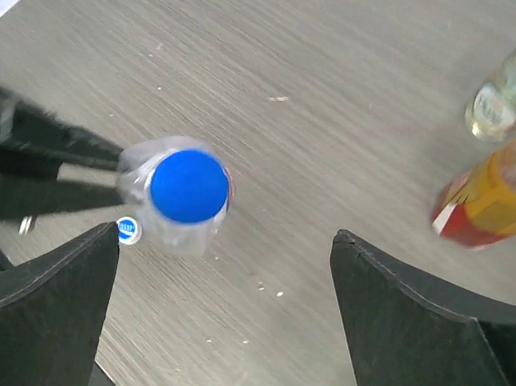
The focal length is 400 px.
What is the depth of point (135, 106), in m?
0.52
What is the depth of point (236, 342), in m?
0.42
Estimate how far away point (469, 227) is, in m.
0.37
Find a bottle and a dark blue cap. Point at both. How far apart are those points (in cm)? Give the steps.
Bottle: pixel (498, 199), depth ≈ 31.4 cm
Dark blue cap: pixel (191, 185), depth ≈ 15.3 cm
Difference across the image ≈ 23.1 cm
Depth difference = 31.4 - 15.3 = 16.1 cm
Distance = sqrt(difference across the image^2 + depth difference^2) = sqrt(23.1^2 + 16.1^2) = 28.2 cm
